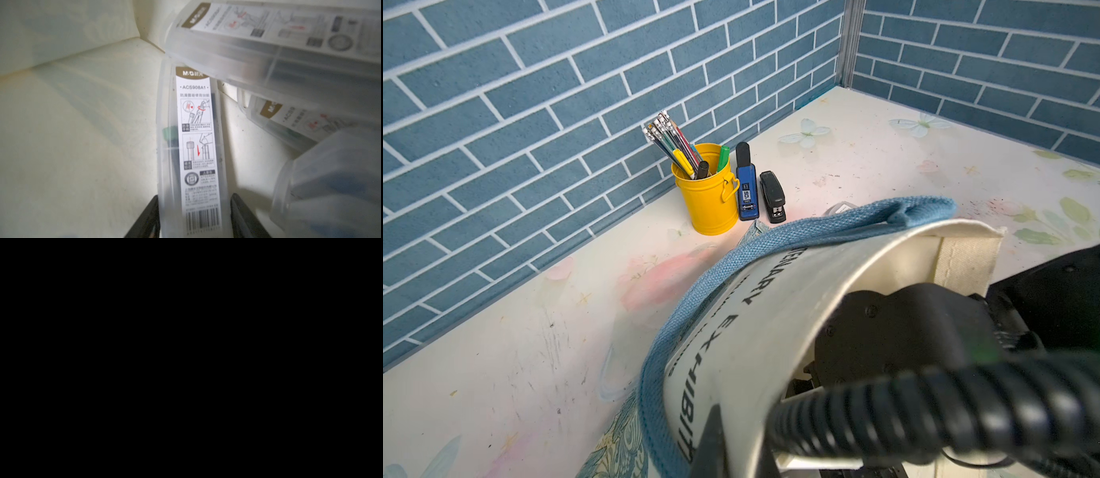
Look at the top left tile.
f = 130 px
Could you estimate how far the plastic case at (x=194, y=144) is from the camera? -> roughly 10.0 cm
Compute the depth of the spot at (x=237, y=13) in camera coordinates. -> roughly 8.3 cm
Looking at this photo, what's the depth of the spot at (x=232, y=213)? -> roughly 9.0 cm
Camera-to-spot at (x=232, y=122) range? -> roughly 11.8 cm
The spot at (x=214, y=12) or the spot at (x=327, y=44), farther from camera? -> the spot at (x=214, y=12)
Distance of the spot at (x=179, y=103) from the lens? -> roughly 10.3 cm
